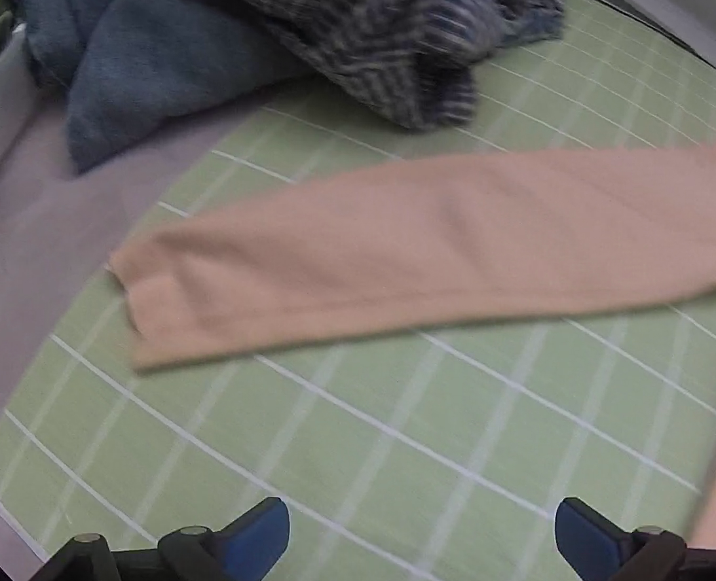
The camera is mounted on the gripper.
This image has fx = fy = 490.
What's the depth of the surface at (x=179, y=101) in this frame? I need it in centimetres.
26.6 centimeters

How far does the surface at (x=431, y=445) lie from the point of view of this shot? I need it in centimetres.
19.7 centimeters

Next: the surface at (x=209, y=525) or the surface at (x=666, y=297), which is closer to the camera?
The surface at (x=209, y=525)

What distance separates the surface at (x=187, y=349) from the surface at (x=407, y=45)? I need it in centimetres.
18.2 centimeters

